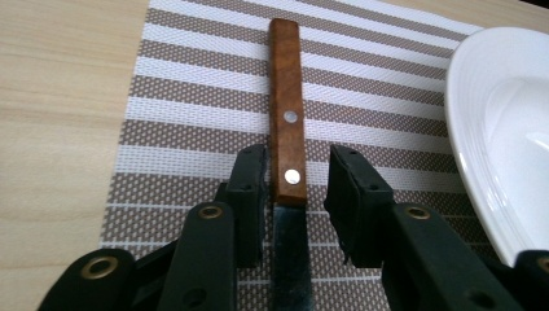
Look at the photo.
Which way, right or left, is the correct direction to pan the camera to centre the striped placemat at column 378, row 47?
right

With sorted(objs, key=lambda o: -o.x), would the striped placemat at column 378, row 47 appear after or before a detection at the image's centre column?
before

